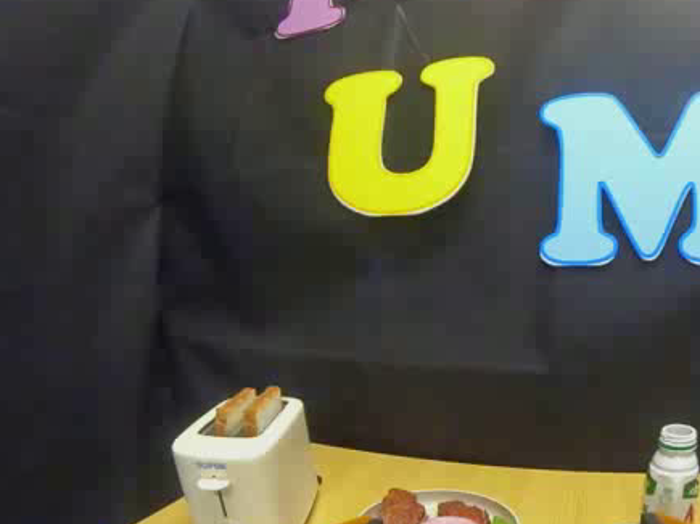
Camera distance of pixel x=490, y=428? Give it in cm.

73

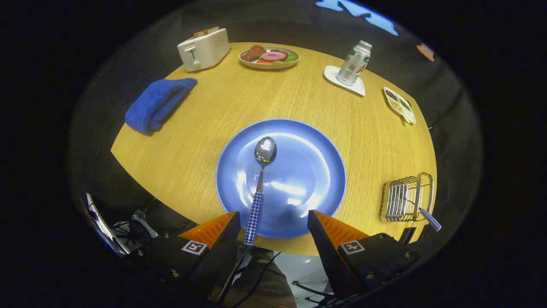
Camera distance of pixel x=369, y=152? Give it in cm.

26

